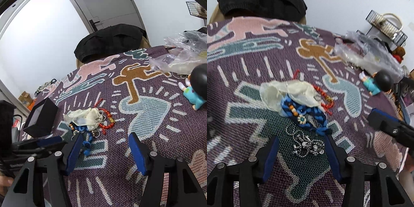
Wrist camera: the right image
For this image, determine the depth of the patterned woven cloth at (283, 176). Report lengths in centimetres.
10.9
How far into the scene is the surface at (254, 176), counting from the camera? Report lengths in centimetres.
5.5
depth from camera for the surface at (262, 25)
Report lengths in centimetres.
27.5
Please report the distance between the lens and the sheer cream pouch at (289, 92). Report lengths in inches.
5.5
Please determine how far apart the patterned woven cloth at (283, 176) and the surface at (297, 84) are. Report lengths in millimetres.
128
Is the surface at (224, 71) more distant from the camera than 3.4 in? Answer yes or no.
Yes
